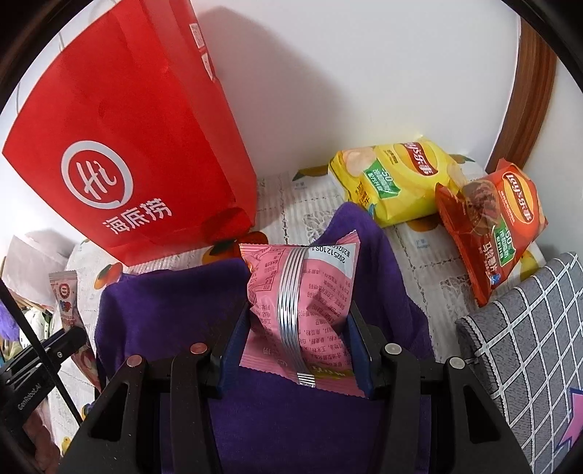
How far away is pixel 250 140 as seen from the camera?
266 mm

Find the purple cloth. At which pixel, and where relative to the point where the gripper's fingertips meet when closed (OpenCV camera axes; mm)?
(164,298), offset (-146, 19, 83)

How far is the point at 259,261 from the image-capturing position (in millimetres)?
117

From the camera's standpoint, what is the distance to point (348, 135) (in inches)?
10.83

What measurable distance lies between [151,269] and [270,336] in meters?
0.244

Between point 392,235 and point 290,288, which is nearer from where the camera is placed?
point 290,288

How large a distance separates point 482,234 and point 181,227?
0.301 metres

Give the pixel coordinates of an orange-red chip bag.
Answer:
(492, 225)

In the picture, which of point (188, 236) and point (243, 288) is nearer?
point (243, 288)

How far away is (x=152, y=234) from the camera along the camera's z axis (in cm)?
21.5

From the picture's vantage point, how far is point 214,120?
0.162 metres

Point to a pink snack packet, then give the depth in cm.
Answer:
[320,288], 9.5 cm

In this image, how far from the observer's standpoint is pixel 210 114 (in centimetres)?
14.9

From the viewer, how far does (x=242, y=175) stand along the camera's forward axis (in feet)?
0.762

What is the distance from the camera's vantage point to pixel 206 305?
20.9cm

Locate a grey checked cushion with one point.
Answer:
[528, 346]

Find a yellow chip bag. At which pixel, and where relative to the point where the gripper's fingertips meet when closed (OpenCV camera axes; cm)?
[397,182], offset (10.1, -10.3, 7.5)

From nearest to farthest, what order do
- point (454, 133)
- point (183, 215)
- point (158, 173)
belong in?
1. point (158, 173)
2. point (183, 215)
3. point (454, 133)

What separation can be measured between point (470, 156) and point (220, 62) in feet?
1.411

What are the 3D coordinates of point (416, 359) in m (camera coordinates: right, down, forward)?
(0.044, 0.041, 0.066)

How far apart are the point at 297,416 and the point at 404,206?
0.707ft

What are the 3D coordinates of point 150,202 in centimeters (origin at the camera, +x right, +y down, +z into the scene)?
(-13.5, -4.2, 17.4)
